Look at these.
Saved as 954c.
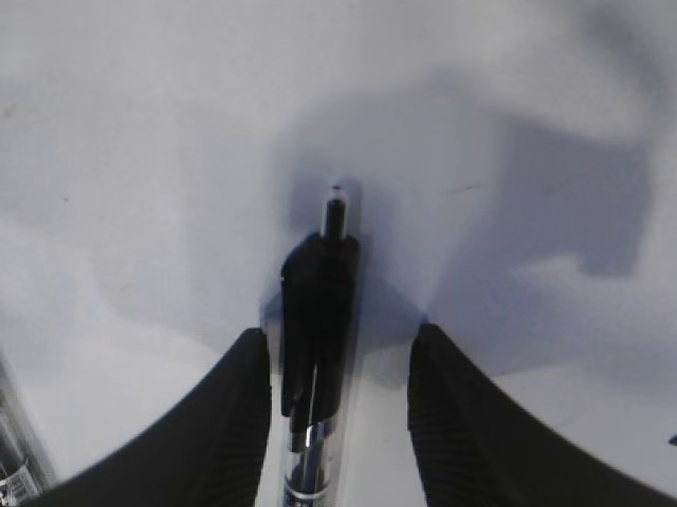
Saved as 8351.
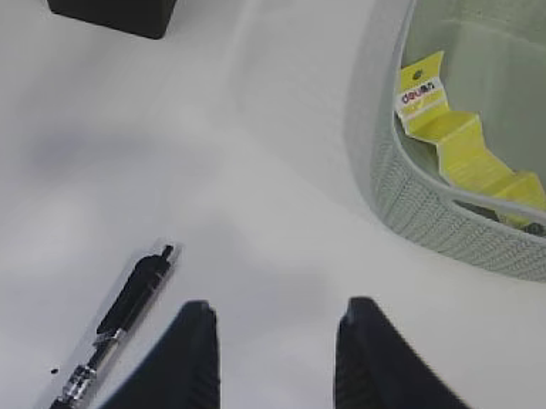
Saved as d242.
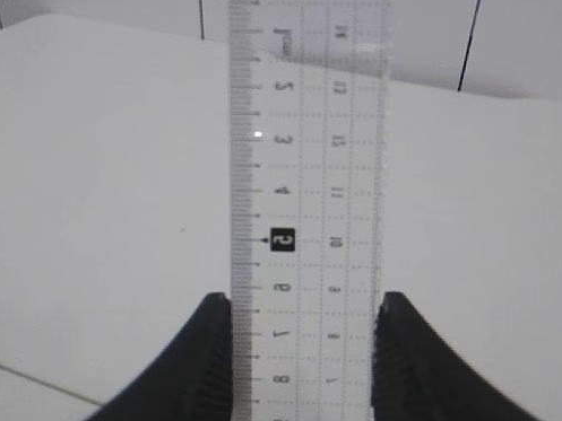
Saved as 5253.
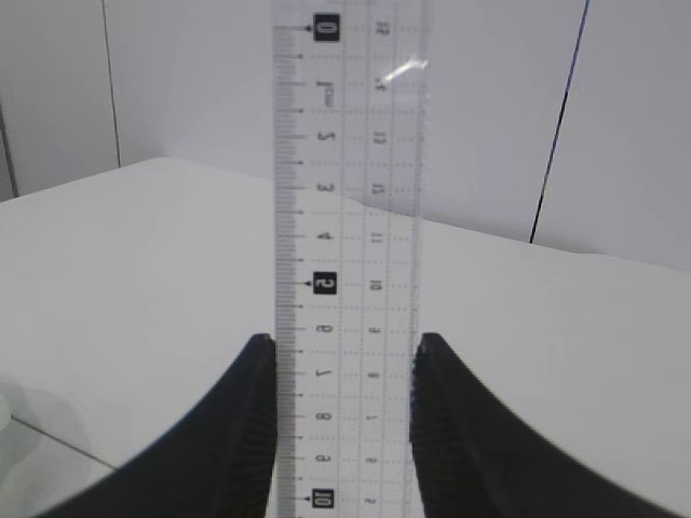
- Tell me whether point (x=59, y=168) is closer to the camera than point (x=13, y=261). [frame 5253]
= No
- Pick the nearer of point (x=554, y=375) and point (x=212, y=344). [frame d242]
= point (x=212, y=344)
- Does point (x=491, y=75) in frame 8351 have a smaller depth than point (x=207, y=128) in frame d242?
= Yes
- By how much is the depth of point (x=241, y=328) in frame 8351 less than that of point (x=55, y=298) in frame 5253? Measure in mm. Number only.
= 162
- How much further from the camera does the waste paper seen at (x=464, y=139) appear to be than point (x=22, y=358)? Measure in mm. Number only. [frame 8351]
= 68
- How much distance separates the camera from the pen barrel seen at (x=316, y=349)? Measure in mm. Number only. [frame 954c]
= 108
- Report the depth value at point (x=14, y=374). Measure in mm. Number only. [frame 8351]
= 349
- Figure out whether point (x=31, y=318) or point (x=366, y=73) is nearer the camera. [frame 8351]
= point (x=31, y=318)
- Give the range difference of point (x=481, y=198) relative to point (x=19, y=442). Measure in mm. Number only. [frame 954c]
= -38
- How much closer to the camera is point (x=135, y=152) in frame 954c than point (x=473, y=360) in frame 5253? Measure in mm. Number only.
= 382
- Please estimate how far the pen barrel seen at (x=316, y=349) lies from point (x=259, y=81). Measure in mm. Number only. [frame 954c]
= 55
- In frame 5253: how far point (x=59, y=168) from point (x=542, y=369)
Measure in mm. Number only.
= 1051
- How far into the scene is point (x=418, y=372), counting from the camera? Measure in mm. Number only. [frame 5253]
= 104
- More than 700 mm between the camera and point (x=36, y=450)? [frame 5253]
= No
